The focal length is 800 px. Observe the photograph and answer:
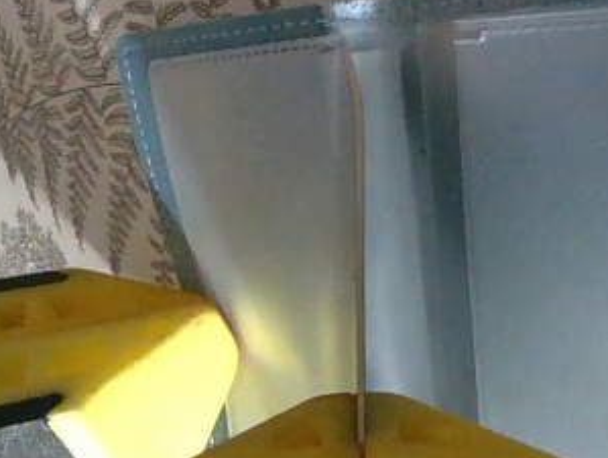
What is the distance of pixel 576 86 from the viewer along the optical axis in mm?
96

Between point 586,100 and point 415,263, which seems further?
point 415,263

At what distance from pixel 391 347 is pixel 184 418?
44 millimetres

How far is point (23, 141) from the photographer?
8.99 inches

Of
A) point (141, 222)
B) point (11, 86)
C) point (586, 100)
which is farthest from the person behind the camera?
point (11, 86)

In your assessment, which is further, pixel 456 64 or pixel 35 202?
pixel 35 202

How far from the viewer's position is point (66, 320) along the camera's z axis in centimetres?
16.0

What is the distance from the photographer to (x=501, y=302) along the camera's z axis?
0.375 ft

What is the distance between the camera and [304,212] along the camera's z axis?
14.0cm

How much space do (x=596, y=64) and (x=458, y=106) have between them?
2.2 cm

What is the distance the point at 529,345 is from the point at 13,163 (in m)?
0.17

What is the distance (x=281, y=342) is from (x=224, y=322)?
0.02 metres

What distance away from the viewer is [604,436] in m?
0.11

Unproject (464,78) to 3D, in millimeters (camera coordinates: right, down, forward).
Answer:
(22, -21, 108)

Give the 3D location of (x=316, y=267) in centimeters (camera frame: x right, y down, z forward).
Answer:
(0.2, 0.7, 14.2)

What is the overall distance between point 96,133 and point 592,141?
0.13m

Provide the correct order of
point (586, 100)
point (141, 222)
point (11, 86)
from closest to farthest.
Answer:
point (586, 100) < point (141, 222) < point (11, 86)

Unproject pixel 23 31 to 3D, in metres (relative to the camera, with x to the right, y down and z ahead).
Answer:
(-0.075, -0.053, 0.212)

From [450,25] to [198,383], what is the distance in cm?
8.5

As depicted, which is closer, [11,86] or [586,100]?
[586,100]

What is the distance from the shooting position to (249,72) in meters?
0.14

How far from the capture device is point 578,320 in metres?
0.11

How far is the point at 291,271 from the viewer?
14.7 centimetres
